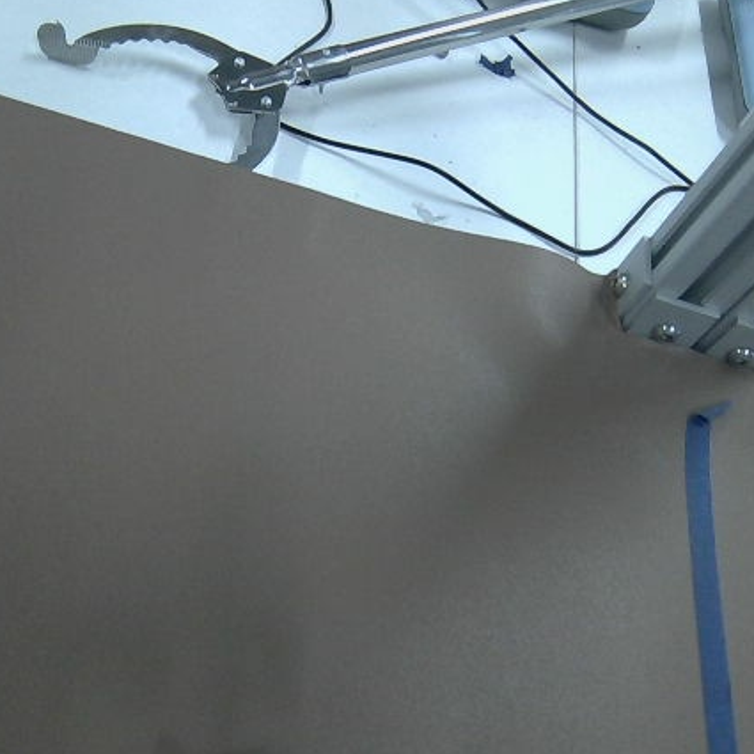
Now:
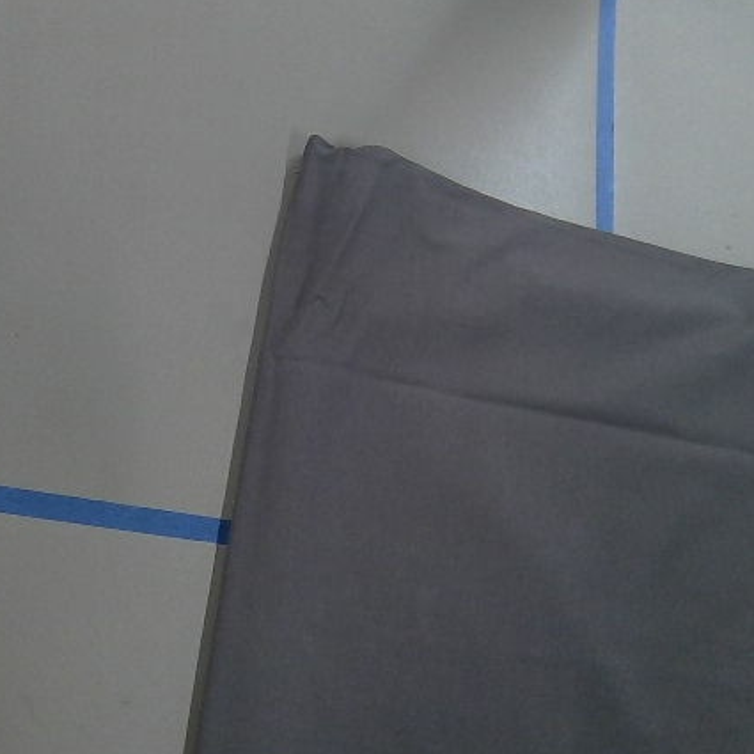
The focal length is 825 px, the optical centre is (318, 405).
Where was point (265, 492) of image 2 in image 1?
out of view
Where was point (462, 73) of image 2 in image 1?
[472, 600]
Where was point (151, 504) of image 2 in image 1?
out of view
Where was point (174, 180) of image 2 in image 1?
out of view
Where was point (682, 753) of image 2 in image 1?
out of view
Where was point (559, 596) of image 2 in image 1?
out of view
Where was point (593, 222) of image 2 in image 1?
out of view
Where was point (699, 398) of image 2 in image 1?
out of view
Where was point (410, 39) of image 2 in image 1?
[388, 543]
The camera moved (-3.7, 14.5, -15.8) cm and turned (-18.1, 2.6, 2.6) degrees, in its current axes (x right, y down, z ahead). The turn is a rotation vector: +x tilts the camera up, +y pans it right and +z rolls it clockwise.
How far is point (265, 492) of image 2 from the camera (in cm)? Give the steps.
In image 1: out of view, so can't triangulate
Depth by eye ≈ 33.7 cm
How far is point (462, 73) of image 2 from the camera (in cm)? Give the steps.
In image 1: (472, 600)
Lens distortion: small
With the camera's turn undone = (472, 600) rotated by (18.1, -2.6, -2.6) degrees = (433, 329)
Disparity in y = 329 - 73 = 256 px
Pixels from centre = 329 - 405 = -76 px
Depth = (focal length · move down - pixels from centre · move ahead) / disparity = (825 · 14.5 - (-76) · (-15.8)) / 256 = (11962.5 - 1200.8) / 256 = 10761.7 / 256 = 42.0 cm
